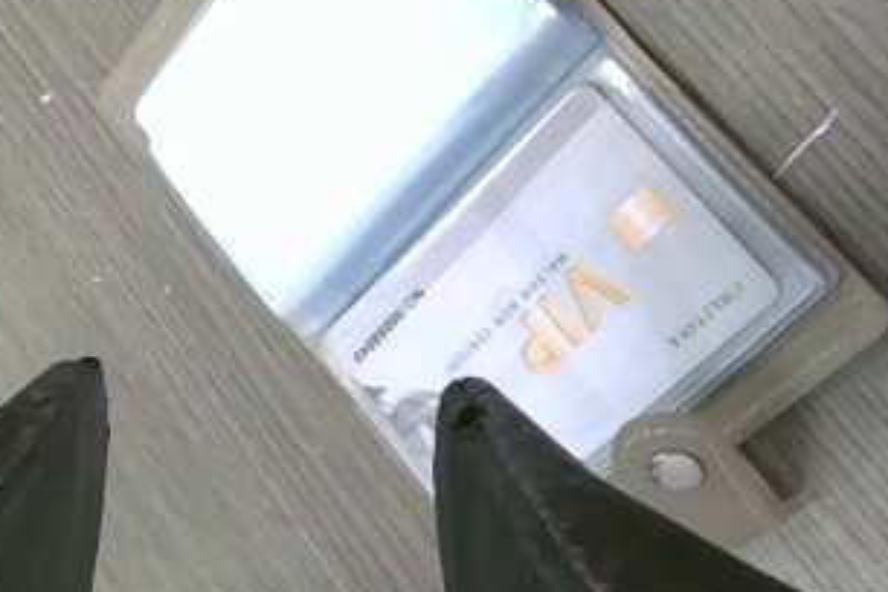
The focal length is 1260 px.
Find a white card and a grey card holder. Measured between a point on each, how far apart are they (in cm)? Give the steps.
White card: at (581, 285), depth ≈ 24.7 cm
Grey card holder: at (480, 204), depth ≈ 25.5 cm
Difference in the image plane ≈ 2.5 cm
Depth difference = 25.5 − 24.7 = 0.8 cm
Distance = √(difference in the image plane² + depth difference²) = √(2.5² + 0.8²) = 2.6 cm
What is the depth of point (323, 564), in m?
0.306
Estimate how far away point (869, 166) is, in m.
0.224
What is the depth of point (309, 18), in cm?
27.0
